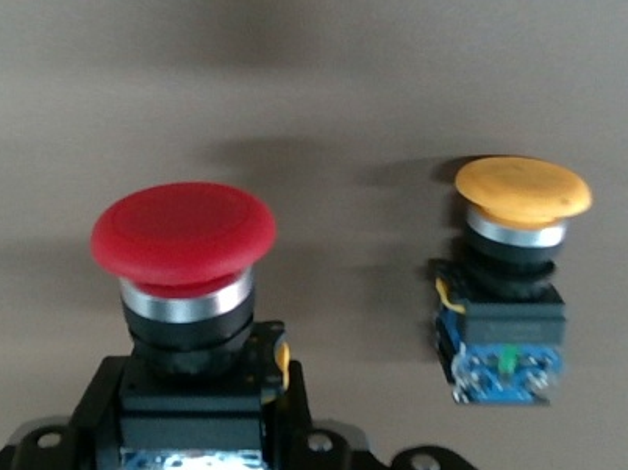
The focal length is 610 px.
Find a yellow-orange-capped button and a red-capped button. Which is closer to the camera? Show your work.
Yellow-orange-capped button: pixel (519, 192), depth ~ 18.6 cm
Red-capped button: pixel (183, 235), depth ~ 13.0 cm
Compare the depths: 13.0 < 18.6
Answer: red-capped button
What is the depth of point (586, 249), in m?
0.217
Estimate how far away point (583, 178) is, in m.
0.208
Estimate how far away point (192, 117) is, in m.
0.208
